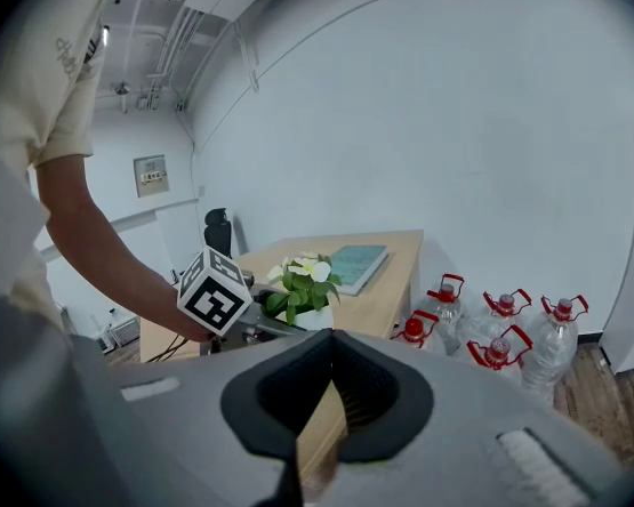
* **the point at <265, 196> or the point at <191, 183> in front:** point at <265, 196>
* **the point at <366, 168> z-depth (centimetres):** 81
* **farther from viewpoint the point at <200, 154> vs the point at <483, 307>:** point at <200, 154>
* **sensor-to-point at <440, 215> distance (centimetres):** 67
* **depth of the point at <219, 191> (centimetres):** 187
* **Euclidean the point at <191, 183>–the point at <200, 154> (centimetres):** 42
